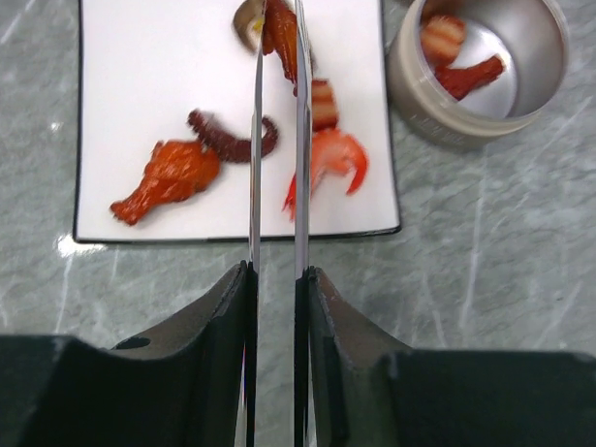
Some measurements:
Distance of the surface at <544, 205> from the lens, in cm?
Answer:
Somewhere near 30.2 cm.
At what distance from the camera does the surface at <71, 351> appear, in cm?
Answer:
Looks like 3.5 cm.
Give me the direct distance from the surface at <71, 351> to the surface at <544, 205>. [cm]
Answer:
~34.6 cm
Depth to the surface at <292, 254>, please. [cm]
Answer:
Maybe 27.3 cm.
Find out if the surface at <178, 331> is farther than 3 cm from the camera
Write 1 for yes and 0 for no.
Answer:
1
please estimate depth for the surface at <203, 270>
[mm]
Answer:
About 264 mm from the camera.
